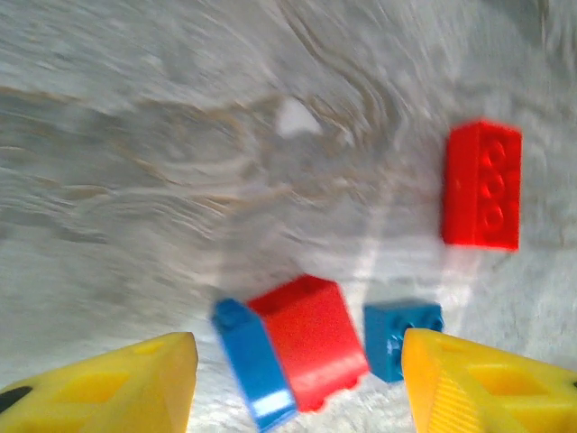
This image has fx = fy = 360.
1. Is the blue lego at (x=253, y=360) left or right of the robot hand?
Compared with the jaws, the blue lego at (x=253, y=360) is off to the left.
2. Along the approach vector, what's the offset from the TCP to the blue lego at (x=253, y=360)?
The gripper's remaining advance to be level with the blue lego at (x=253, y=360) is 0.019 meters.
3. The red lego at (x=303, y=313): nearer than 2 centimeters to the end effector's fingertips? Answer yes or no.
no
